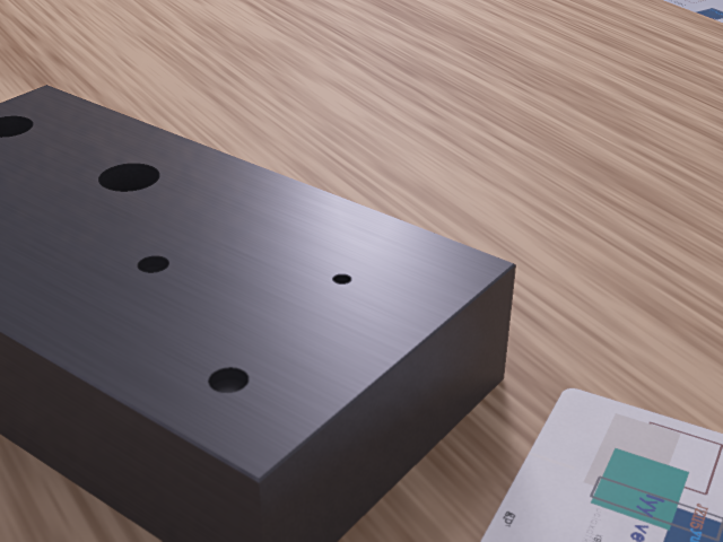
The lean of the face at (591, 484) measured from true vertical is 90 deg.
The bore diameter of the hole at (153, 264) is 0.8 centimetres.
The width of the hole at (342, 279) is 0.5 centimetres.
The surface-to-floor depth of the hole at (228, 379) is 0.3 centimetres.
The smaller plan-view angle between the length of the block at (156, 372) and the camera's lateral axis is 37 deg.
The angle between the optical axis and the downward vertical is 57 deg.
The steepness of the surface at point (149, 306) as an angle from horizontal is 0 deg.
